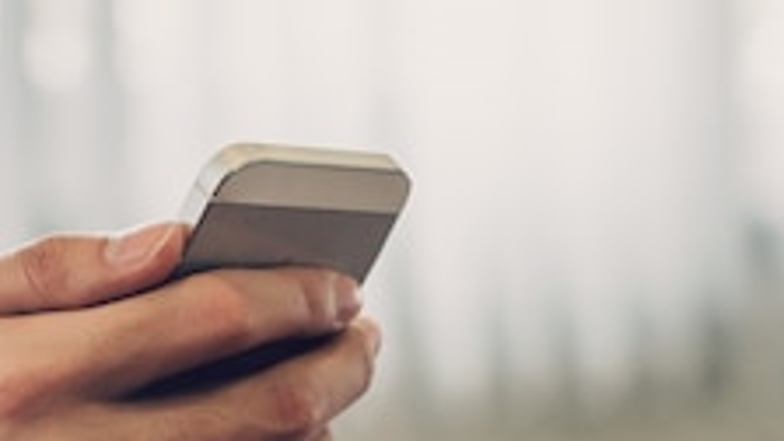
### Determine the distance from the smartphone at (285, 225) to pixel (96, 320).
a. 2.4 centimeters
b. 4.2 centimeters
b

### How far from pixel (145, 323) is pixel (243, 439)?
a. 2.0 centimeters
b. 9.2 centimeters
c. 19.9 centimeters
d. 4.3 centimeters
d

### depth of the smartphone at (285, 225)
a. 108.7 centimeters
b. 67.9 centimeters
b

### Please report the distance between the lens and pixel (145, 323).
a. 67.2 centimeters
b. 45.4 centimeters
c. 20.7 centimeters
d. 30.7 centimeters
a

### What distance is pixel (89, 302) from the camera at?
a. 133.3 centimeters
b. 67.9 centimeters
b

